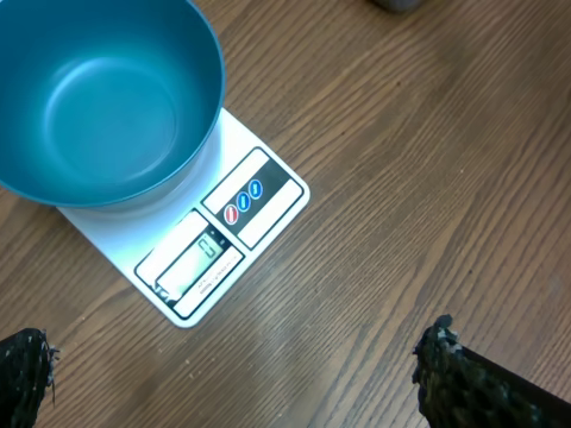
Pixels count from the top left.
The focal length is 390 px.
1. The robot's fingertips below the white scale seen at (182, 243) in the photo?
Yes.
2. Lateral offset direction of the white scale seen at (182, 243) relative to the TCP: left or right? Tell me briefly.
Confirmed: left.
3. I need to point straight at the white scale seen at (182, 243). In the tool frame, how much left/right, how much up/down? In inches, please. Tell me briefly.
The gripper should go 1.7 in left and 3.1 in down.
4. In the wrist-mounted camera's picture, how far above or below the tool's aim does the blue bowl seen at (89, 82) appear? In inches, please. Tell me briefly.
I'd say 1.3 in up.
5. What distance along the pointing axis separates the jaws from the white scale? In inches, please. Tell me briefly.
7.4 in along the approach axis.
